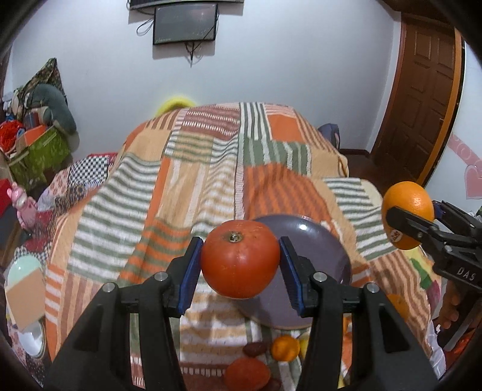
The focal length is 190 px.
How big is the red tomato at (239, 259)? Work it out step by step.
True size ~ 4.4 cm
Edges: (200, 259), (279, 259)
Apparent size = 279 - 200 = 79 px
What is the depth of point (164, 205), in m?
0.299
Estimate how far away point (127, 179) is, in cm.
32.3
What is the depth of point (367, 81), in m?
1.255
